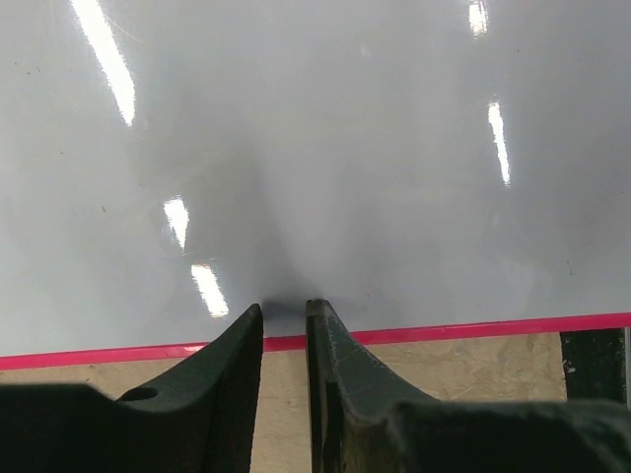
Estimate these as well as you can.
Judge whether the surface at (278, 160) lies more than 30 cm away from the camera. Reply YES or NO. NO
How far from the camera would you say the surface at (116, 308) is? 15.1 cm
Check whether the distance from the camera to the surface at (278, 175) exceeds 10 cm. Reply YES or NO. YES
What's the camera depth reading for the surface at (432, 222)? 13.8 cm
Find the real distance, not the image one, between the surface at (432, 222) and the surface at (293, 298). 5.4 cm
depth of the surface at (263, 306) 14.9 cm
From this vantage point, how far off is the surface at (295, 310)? 14.9 cm
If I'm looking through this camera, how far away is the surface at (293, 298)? 14.8 cm
